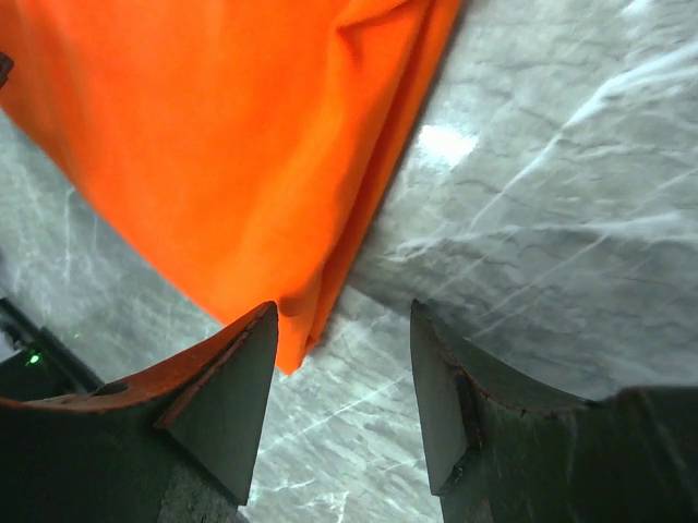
Do I correct left or right to get aligned with the orange cloth at (233, 133)? -> Left, that's it.
After going 0.02 m forward, am I still short of the orange cloth at (233, 133)? (yes/no) -> yes
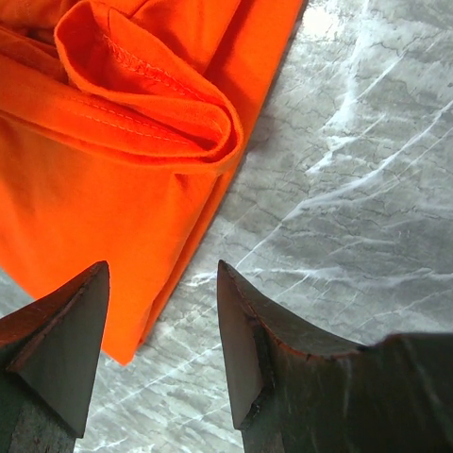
Do I correct left or right to get aligned with the orange cloth at (79, 145)? -> Left, that's it.
After going 0.04 m forward, am I still short of the orange cloth at (79, 145)? (yes/no) -> yes
